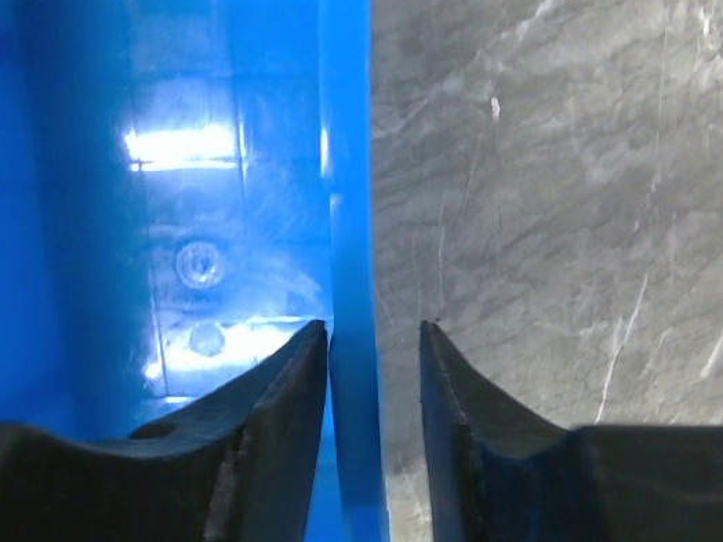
Straight-line distance, the surface at column 254, row 44 to the surface at column 653, row 15 in cm?
Answer:
around 15.9 cm
i need the depth for the surface at column 653, row 15
Answer in cm.
Answer:
around 21.0 cm
What's the camera depth reading for the surface at column 298, row 291 in cm?
Answer:
around 23.0 cm
What depth does the camera see the surface at column 180, row 185 at in cm?
Answer:
around 22.3 cm
What is the direct line distance between the surface at column 501, row 116 and the surface at column 200, row 302 in cm?
Answer:
around 14.8 cm
